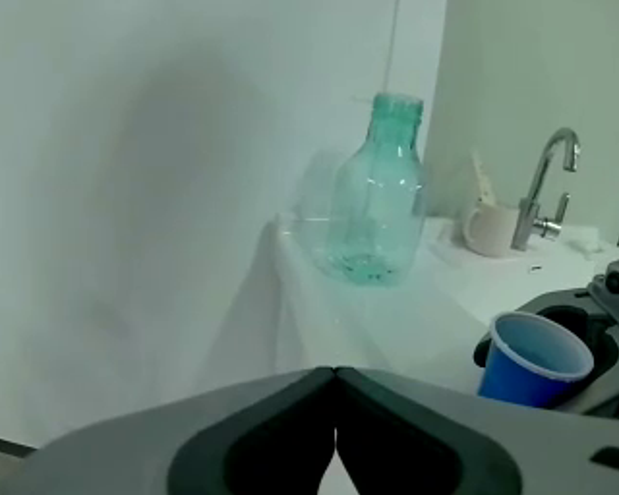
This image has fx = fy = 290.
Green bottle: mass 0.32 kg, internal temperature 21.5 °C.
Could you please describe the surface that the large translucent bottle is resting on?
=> It is resting on a smooth white countertop.
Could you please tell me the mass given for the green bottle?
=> The mass given for the green bottle is 0.32 kg.
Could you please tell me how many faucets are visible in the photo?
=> There is one faucet visible.
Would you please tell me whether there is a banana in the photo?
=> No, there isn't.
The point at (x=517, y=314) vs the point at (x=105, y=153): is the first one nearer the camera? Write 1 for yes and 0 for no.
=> 1
